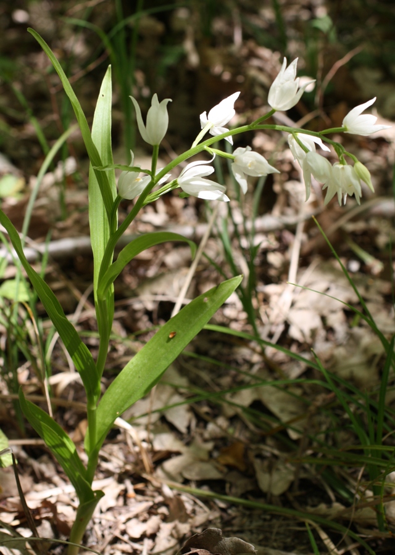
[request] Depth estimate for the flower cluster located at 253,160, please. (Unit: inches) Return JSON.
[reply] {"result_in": 10.9}
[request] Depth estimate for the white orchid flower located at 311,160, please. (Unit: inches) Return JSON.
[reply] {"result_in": 10.9}
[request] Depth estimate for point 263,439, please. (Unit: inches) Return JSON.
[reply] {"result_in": 16.5}
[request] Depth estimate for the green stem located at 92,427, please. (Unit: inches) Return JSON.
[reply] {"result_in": 12.7}
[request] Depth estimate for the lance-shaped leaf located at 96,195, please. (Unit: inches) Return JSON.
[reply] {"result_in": 12.7}
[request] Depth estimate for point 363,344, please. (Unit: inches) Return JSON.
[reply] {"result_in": 18.2}
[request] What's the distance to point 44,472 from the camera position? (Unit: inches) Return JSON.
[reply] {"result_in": 15.5}
